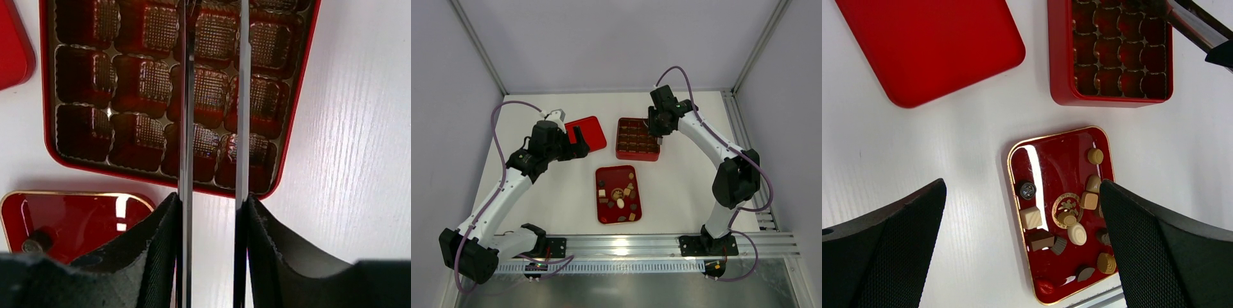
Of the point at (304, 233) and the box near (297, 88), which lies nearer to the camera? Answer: The box near (297, 88).
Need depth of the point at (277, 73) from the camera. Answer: 25.1 cm.
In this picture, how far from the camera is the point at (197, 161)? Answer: 27.3 cm.
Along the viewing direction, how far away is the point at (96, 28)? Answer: 23.8 cm.
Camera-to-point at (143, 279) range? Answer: 6.9 cm.
